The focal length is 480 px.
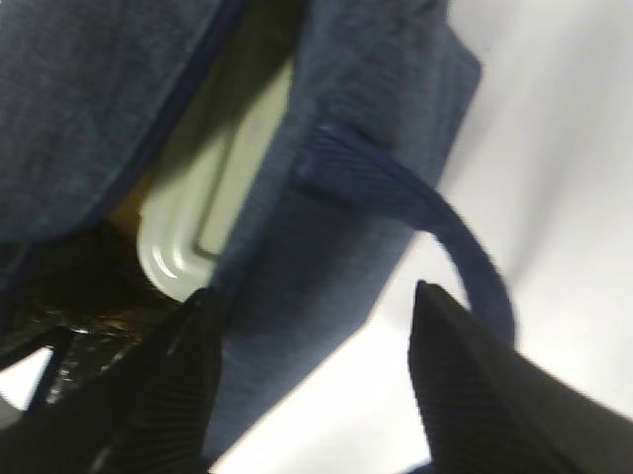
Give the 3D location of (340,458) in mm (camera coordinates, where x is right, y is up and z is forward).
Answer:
(14, -152, 309)

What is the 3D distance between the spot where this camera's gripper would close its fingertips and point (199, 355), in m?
0.031

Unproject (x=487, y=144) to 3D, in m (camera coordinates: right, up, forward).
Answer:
(0.096, 0.043, 0.278)

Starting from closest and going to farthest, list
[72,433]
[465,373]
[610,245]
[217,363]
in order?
[72,433]
[465,373]
[217,363]
[610,245]

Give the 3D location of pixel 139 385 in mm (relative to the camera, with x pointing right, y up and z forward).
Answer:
(-28, -26, 77)

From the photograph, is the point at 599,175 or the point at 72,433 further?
the point at 599,175

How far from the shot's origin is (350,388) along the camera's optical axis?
306 millimetres

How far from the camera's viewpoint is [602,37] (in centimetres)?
26.7

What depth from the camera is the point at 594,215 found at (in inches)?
10.35

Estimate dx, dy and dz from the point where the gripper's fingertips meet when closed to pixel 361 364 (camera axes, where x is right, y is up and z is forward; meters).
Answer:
(0.028, -0.066, 0.182)

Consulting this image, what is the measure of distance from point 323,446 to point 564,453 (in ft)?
0.925

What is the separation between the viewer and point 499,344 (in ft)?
0.294

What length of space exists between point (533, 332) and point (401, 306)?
74mm

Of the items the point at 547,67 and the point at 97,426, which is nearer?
the point at 97,426

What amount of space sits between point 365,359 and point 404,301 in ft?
0.149

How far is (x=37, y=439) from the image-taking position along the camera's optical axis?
2.47 inches

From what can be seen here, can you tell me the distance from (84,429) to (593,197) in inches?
10.60

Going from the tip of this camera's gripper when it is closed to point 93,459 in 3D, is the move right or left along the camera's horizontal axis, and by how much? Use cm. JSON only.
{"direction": "left", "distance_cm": 2.5}

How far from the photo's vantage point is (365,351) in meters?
0.302

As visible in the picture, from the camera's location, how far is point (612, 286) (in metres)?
0.261

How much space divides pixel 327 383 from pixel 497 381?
0.814ft

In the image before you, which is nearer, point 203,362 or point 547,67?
point 203,362

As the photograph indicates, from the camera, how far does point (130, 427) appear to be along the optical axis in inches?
2.61

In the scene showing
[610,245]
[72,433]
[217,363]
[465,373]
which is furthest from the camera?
[610,245]

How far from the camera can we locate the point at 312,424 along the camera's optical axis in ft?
1.032

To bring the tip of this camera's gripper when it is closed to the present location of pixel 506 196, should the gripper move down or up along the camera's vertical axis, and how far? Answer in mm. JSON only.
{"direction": "up", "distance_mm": 38}
